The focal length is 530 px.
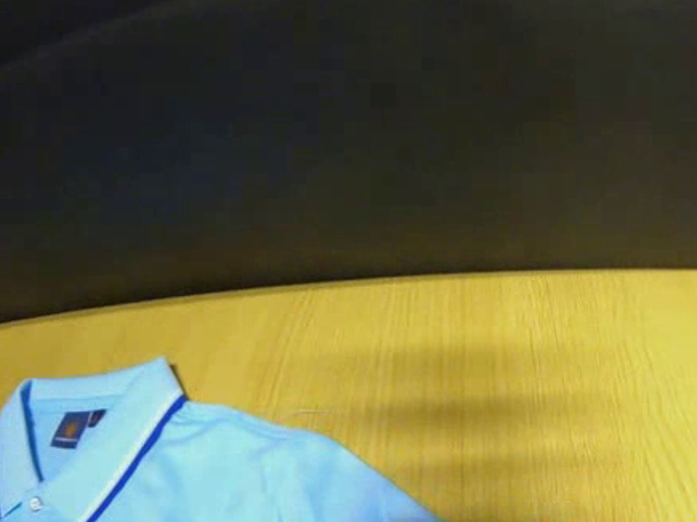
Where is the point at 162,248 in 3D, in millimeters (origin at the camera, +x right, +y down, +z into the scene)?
(-126, -15, 333)

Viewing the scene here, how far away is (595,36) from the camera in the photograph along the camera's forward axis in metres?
0.19

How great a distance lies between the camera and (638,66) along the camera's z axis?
19.8 centimetres

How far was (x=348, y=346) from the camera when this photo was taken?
293 millimetres

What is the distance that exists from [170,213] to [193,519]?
0.20m

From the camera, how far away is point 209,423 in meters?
0.27

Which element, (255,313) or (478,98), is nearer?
(478,98)

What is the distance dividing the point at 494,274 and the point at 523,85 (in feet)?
0.49

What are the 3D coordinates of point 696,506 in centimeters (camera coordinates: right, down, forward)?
(14.1, 11.2, 15.2)

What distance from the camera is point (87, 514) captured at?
0.23 meters

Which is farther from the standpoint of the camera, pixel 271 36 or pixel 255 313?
pixel 255 313

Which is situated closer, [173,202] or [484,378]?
[484,378]

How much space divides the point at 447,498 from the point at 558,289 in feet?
0.56

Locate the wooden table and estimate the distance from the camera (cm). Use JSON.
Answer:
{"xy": [595, 429], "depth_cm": 20.4}

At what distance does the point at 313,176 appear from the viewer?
277 millimetres

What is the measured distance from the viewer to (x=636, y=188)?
9.87 inches

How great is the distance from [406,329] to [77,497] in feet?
0.74

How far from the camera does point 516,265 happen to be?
0.32m
